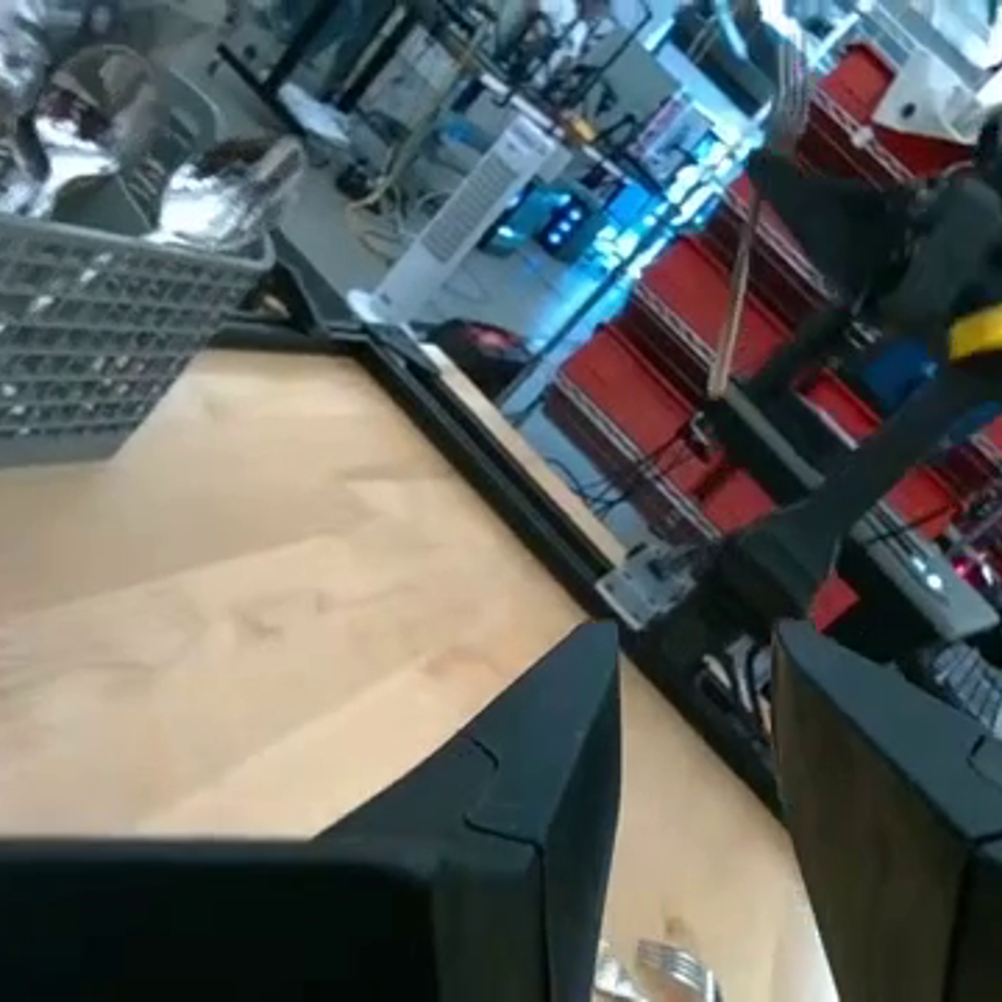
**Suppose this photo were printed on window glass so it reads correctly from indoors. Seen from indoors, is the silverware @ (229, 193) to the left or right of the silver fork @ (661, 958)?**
left

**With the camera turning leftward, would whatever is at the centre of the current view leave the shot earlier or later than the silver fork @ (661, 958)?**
later

